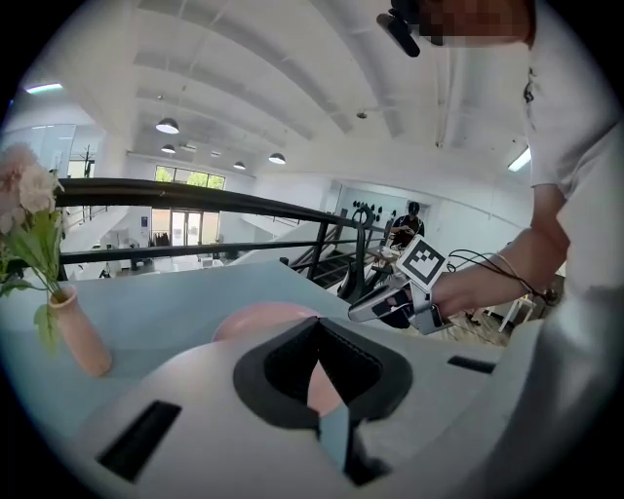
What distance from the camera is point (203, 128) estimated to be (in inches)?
134.75

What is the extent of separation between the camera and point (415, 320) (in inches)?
8.09

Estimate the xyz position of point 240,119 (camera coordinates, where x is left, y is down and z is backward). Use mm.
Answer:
(2260, -3888, -3408)

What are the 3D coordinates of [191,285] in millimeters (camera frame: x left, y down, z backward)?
(347, 112, -340)

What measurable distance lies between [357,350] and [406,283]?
0.183 metres

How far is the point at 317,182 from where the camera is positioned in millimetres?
4764

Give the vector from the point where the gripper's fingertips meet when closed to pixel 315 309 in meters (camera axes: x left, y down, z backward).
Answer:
(0.004, 0.130, -0.295)

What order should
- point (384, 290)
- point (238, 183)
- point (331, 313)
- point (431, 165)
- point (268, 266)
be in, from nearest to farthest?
point (384, 290), point (331, 313), point (268, 266), point (431, 165), point (238, 183)

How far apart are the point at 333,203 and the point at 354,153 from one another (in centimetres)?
195.1

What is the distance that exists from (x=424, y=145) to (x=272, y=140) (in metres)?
4.862

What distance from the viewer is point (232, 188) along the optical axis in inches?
227.50

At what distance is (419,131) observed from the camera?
8.296 feet

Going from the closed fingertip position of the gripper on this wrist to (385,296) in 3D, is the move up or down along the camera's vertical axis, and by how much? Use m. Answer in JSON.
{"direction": "down", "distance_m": 0.030}

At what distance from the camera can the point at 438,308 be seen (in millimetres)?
192

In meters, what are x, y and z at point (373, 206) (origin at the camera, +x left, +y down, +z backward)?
(-2.294, -1.529, -5.334)

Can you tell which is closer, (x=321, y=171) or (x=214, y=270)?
(x=214, y=270)

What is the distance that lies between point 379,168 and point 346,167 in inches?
39.34

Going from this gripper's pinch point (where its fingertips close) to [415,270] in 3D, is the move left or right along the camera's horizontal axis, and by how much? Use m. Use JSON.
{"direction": "right", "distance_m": 0.145}

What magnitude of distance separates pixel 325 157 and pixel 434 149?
10.522ft

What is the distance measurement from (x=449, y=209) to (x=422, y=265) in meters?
4.463

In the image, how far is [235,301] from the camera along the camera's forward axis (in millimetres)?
345

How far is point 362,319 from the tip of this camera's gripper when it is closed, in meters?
0.169

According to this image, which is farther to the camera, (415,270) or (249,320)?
(249,320)

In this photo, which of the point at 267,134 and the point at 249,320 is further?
the point at 267,134

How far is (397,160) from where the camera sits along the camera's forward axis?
3.294 m

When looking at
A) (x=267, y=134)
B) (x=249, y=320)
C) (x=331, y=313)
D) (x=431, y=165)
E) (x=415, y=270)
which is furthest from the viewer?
(x=267, y=134)

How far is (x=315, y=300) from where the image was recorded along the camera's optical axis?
45.0cm
